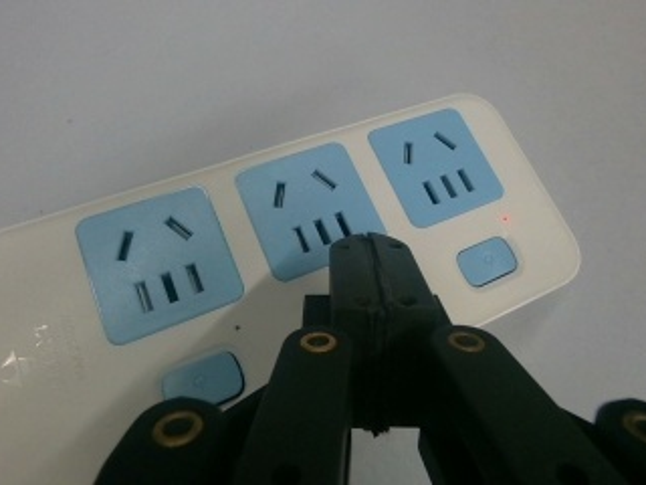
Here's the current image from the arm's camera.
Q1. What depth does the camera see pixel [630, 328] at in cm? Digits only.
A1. 16.0

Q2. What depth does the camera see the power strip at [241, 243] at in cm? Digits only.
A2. 11.7

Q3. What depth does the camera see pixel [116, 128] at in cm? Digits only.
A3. 15.5

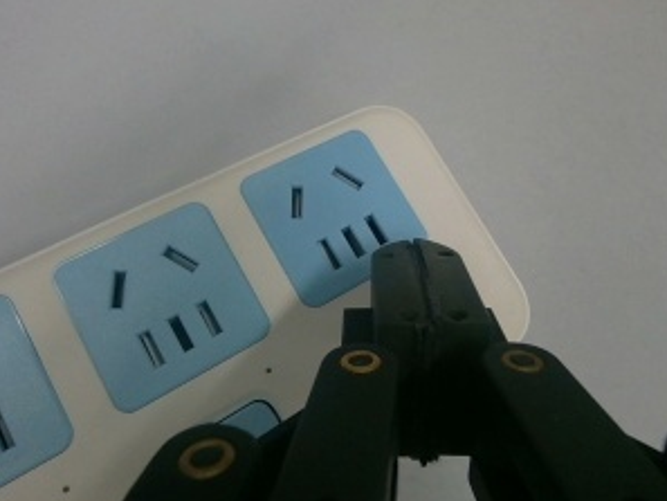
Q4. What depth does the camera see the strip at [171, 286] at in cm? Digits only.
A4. 10.7

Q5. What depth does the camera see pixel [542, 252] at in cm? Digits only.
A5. 15.2

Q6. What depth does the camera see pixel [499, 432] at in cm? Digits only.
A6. 6.1

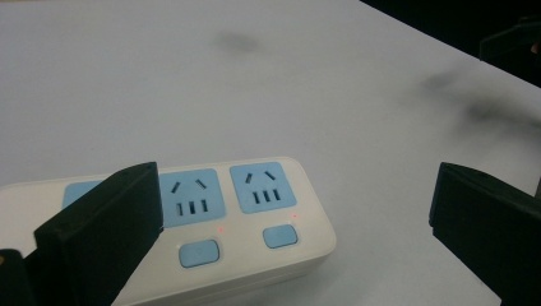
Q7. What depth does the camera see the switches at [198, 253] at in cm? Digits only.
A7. 13.3

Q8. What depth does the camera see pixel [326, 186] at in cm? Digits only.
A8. 21.7

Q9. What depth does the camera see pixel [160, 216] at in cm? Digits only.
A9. 8.8

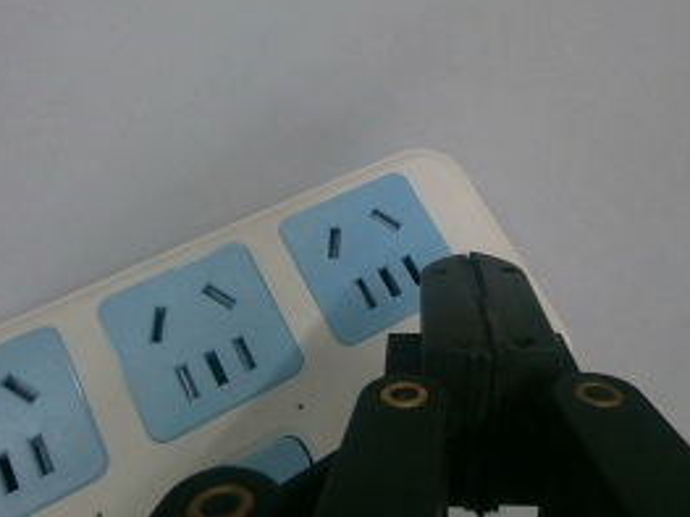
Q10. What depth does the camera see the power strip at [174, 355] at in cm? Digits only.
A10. 12.6

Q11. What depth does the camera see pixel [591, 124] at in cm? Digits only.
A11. 18.6

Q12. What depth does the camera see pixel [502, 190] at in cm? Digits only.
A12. 17.7

